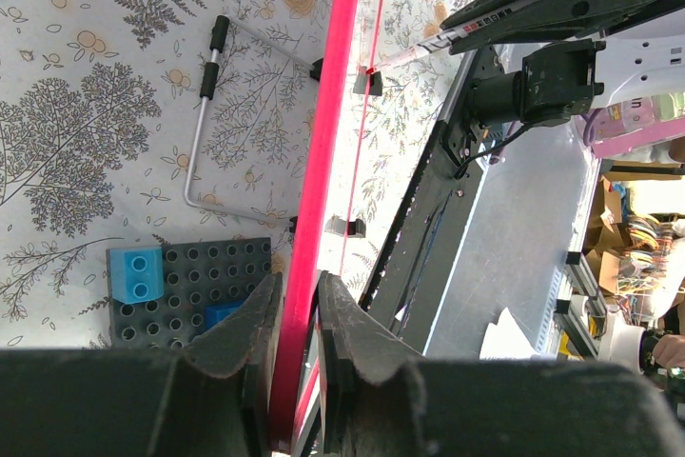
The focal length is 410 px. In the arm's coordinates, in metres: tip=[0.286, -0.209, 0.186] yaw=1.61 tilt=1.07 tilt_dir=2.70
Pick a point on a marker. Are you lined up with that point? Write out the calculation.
Marker: pixel (440, 42)
Going straight down, the gripper lands at: (161, 265)
Gap right in the picture ≈ 0.140 m
Gap up in the picture ≈ 0.145 m
Picture right, in the arm's axes = (cos(yaw), sin(yaw)) = (cos(1.61), sin(1.61)) = (-0.039, 0.999)
Picture up, in the arm's axes = (-sin(yaw), cos(yaw)) = (-0.999, -0.039)
Move = gap right × picture right + gap up × picture up = 0.140 × (-0.039, 0.999) + 0.145 × (-0.999, -0.039) = (-0.150, 0.134) m
Target = tip + move = (0.286, -0.209) + (-0.150, 0.134) = (0.136, -0.075) m
Distance to move = √((-0.150)² + 0.134²) = 0.201 m
Lined up (within 0.02 m)? 0.201 ≥ 0.02, so no
